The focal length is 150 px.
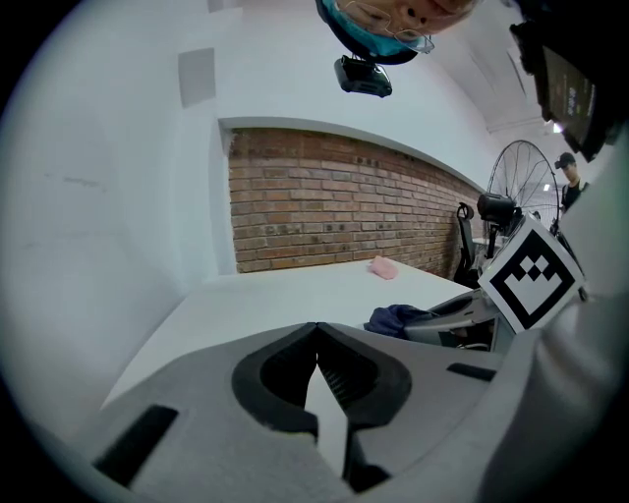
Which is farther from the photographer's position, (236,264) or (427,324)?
(236,264)

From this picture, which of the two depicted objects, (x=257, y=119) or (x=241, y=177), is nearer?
(x=257, y=119)

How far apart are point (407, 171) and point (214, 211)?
1.25 m

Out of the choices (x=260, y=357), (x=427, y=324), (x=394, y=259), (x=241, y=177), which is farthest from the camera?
(x=394, y=259)

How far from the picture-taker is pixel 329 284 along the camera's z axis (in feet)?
1.44

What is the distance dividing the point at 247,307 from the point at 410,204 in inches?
47.48

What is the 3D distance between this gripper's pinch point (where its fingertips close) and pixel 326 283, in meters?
0.34

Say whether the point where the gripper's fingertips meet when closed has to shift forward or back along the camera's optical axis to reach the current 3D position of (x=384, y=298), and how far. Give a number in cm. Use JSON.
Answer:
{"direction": "forward", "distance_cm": 23.2}

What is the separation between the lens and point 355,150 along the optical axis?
2.581ft

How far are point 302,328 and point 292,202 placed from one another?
0.72 metres

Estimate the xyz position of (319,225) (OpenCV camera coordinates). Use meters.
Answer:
(0.023, -0.147, 0.808)

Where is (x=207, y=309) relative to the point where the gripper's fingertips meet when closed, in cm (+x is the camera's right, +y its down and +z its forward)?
(-26.3, 8.4, 18.2)

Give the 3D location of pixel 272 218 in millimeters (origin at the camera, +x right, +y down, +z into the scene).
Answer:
(-219, -171, 727)

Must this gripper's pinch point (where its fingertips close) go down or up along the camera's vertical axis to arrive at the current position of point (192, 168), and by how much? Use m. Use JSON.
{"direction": "up", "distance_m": 0.358}

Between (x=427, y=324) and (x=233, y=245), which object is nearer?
(x=427, y=324)

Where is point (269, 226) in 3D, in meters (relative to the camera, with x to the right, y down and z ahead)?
(-0.234, -0.131, 0.729)

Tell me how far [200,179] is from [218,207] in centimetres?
14.1

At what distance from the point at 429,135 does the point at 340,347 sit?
1434 millimetres

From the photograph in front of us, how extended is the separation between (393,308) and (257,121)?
84.1cm

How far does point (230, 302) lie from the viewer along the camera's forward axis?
333 millimetres

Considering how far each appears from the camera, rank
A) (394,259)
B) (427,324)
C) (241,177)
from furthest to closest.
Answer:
(394,259)
(241,177)
(427,324)

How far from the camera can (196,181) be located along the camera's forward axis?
1.371 ft

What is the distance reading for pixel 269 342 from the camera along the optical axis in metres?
0.07

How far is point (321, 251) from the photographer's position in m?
0.84

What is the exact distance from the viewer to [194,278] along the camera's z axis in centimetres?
46.7

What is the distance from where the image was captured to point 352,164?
2.620 ft

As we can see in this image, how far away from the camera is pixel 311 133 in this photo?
2.276 ft
